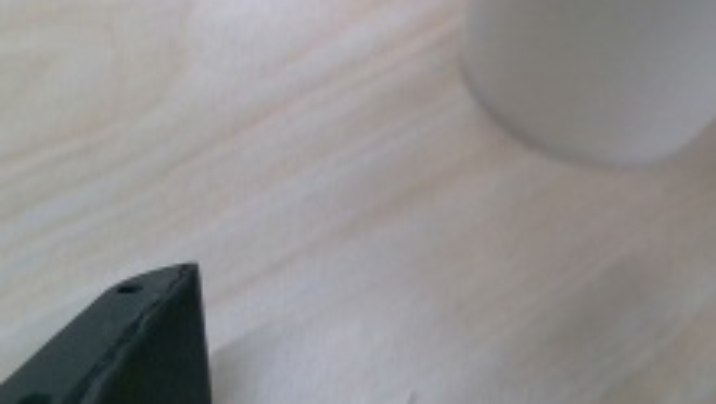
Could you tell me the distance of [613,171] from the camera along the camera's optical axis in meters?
0.138

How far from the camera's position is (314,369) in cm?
11.6

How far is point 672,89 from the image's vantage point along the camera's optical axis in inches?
4.62

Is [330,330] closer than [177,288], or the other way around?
[177,288]

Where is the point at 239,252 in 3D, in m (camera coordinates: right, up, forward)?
(-0.021, -0.009, 0.127)

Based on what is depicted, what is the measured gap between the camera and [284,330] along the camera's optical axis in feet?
0.391

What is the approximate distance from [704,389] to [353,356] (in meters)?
0.061

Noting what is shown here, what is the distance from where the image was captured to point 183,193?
0.132 metres

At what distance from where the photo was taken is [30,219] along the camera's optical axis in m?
0.129

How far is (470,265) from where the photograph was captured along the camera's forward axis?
0.416 feet

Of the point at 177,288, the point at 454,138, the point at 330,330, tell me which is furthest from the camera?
the point at 454,138

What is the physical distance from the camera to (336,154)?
138 millimetres

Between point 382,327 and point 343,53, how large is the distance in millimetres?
61

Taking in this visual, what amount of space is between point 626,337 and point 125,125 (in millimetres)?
101

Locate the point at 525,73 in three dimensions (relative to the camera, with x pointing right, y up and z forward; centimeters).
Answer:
(3.0, 2.3, 12.8)

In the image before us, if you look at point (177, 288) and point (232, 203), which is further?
point (232, 203)

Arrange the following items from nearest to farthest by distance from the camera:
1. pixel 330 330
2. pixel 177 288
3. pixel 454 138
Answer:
1. pixel 177 288
2. pixel 330 330
3. pixel 454 138

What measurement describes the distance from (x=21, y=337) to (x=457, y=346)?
0.072 metres

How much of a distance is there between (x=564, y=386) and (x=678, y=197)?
0.047 meters

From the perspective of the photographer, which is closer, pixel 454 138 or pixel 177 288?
pixel 177 288

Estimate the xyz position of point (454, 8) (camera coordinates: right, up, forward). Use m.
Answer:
(0.022, 0.043, 0.159)

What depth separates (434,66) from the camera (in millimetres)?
151
